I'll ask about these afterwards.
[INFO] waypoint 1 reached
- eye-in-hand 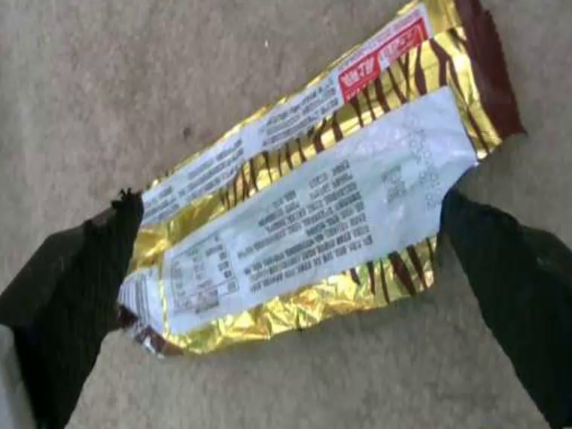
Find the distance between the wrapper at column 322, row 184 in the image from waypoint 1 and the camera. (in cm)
About 14.9 cm.

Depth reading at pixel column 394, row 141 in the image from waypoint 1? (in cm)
About 13.8 cm.

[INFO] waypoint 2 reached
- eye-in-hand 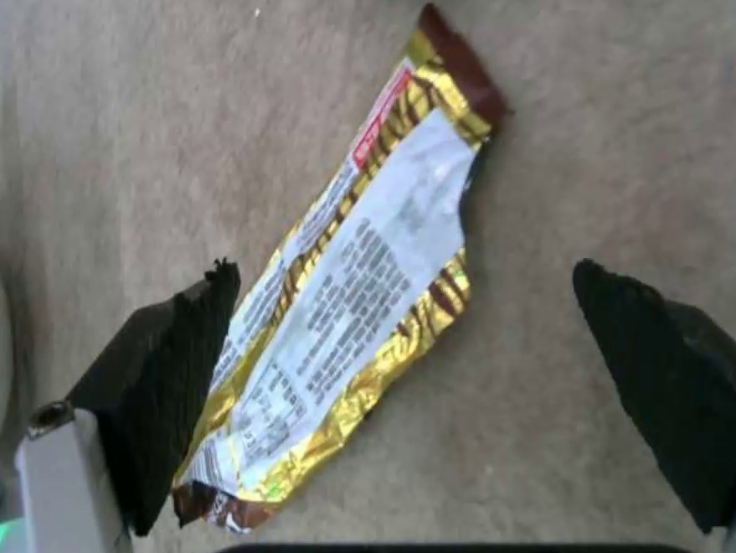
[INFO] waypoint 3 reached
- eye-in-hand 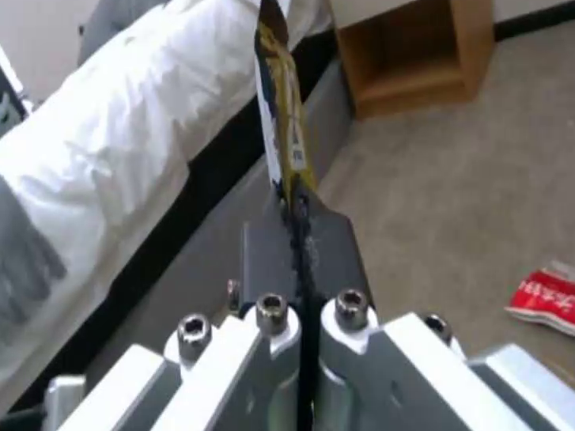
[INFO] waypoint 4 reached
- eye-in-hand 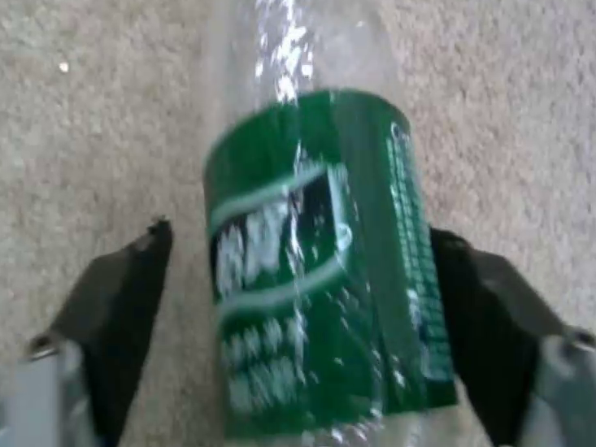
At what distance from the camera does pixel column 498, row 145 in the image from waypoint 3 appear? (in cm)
About 104.4 cm.

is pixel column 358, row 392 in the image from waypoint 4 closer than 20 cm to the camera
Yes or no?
Yes.

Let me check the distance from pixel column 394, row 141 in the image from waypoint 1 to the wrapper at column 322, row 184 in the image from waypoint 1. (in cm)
About 3.0 cm.

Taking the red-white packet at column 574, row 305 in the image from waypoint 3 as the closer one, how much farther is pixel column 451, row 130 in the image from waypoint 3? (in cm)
About 52.1 cm.

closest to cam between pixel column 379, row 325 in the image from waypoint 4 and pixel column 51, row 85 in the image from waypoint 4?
Pixel column 379, row 325 in the image from waypoint 4.

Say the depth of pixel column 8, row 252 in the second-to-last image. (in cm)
About 64.7 cm.

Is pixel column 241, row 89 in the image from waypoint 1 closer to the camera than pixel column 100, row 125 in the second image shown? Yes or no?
Yes.

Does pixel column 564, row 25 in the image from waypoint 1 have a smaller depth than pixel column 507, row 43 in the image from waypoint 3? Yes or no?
Yes.

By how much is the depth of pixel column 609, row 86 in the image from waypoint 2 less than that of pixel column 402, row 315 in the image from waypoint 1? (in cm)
2.3 cm.

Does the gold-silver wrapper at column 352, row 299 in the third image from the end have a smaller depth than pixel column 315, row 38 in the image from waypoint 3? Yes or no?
Yes.

